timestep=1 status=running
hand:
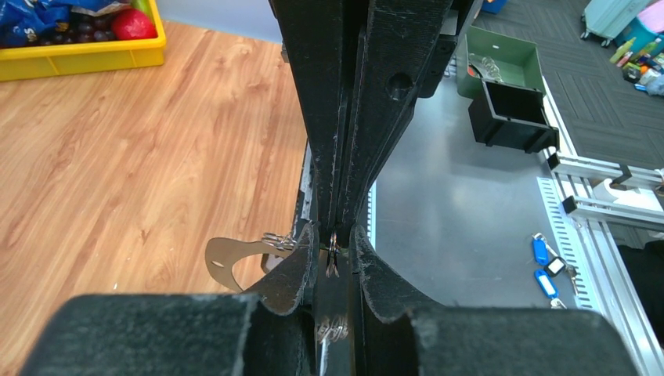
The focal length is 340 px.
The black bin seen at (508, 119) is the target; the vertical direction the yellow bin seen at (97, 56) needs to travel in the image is down.
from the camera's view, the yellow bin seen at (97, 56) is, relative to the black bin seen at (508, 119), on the left.
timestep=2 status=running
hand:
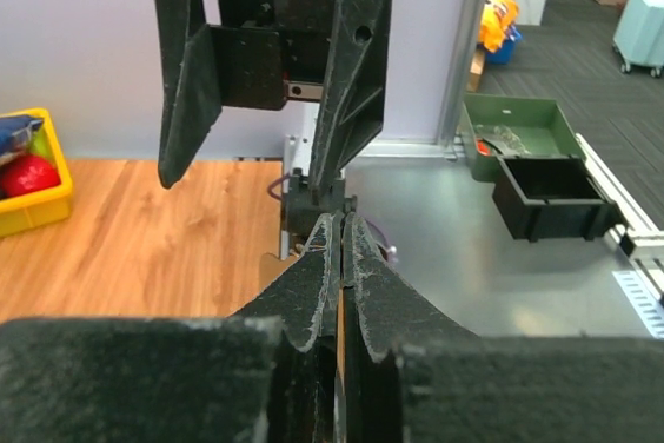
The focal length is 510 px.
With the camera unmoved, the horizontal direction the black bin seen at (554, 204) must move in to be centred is left.
